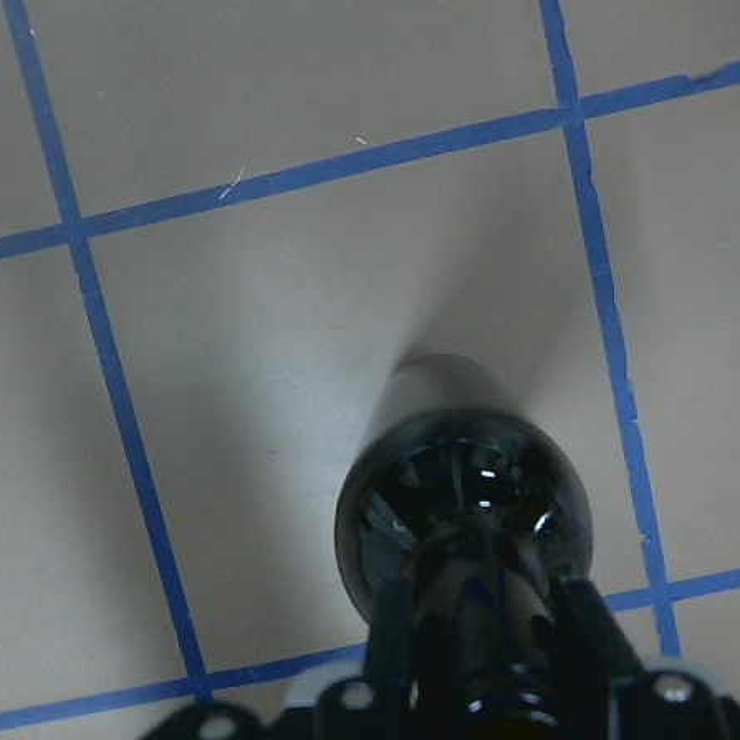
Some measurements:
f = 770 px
(1) From fingertips to the bottle at (467, 527), what's the distance? (in cm) Roughly is fine. Write numbers in words.
Solution: Four centimetres
